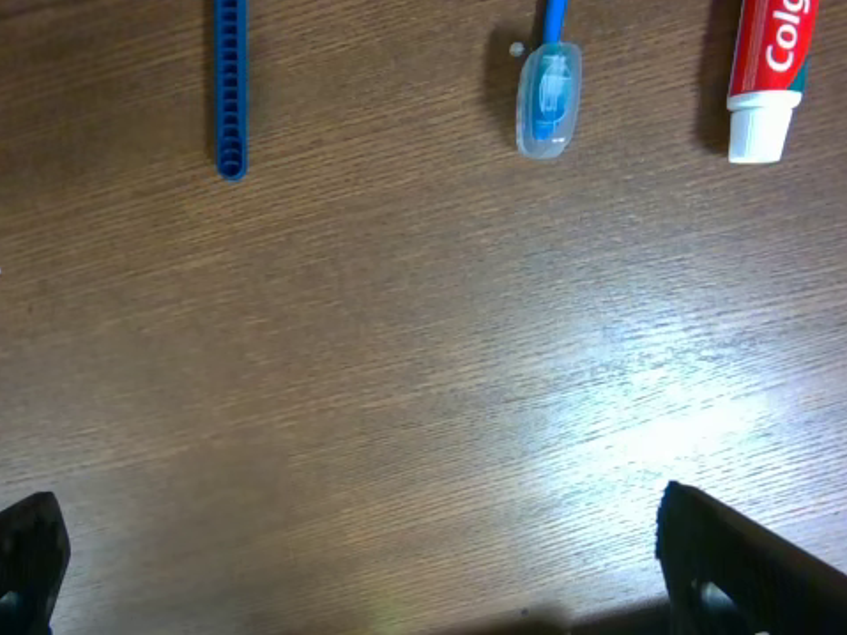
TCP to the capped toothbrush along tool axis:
14cm
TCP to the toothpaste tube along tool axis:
15cm
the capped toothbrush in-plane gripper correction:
7cm right; 6cm up
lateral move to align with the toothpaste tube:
15cm right
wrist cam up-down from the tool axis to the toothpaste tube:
7cm up
